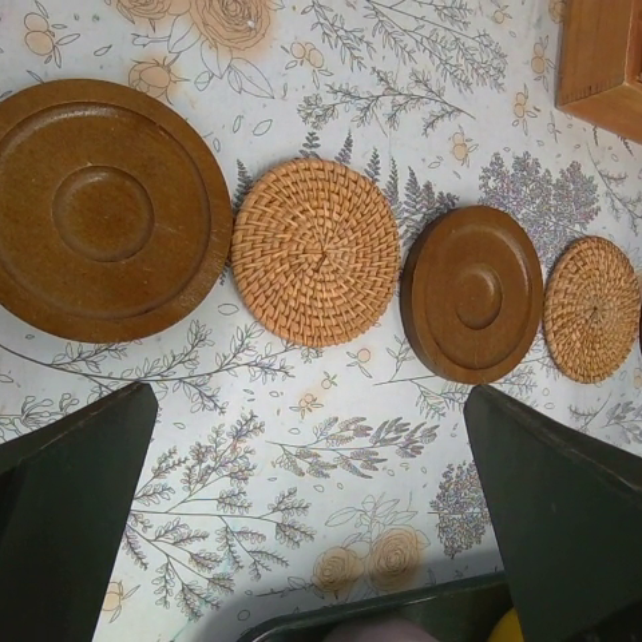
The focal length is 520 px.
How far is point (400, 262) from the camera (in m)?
0.30
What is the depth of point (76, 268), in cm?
21.5
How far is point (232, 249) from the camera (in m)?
0.25
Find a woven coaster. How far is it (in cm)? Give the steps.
Position in the image: (316, 234)
Edges: (315, 159), (315, 345)
Span in pixels = 345 - 159 = 186 px
Actual span ≈ 9.5 cm
Depth = focal length · actual span / span in pixels = 520 · 9.5 / 186 = 26.6 cm
